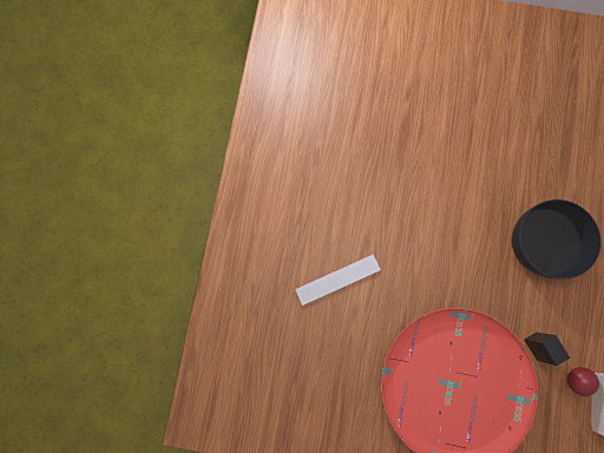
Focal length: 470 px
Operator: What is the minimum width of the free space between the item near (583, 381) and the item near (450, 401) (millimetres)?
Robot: 46 mm
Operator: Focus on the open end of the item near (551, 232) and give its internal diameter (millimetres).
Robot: 113 mm
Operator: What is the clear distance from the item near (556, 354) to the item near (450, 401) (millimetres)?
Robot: 12 mm
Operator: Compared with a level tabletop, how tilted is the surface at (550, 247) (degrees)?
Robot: 0 degrees
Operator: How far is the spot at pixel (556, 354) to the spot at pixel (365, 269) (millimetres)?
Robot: 284 mm
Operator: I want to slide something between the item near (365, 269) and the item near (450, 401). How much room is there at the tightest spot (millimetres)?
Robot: 89 mm
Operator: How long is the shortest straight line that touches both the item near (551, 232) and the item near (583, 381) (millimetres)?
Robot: 128 mm
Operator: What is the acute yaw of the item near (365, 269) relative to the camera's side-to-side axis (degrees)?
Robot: 24 degrees
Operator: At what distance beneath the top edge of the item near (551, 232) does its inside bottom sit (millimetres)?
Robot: 40 mm
